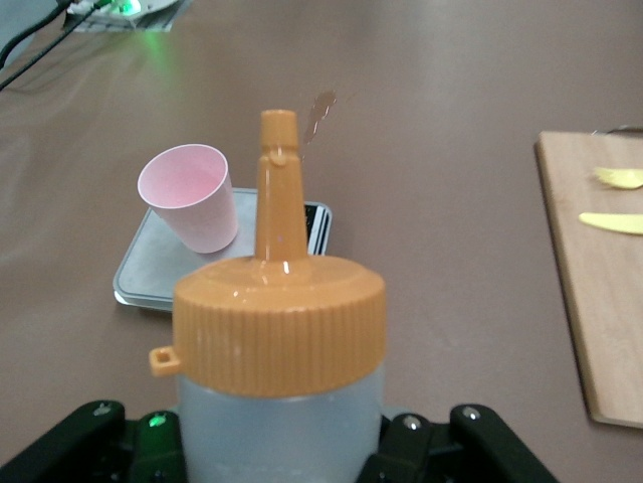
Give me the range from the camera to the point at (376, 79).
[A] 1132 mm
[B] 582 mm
B

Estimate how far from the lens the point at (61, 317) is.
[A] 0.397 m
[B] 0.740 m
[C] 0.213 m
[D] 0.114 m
A

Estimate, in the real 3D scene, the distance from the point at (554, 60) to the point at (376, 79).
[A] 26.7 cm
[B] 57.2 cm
A

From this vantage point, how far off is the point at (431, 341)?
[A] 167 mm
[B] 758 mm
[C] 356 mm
C

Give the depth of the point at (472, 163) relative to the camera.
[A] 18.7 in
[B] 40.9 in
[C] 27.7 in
A

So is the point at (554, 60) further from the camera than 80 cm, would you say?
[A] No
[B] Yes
A

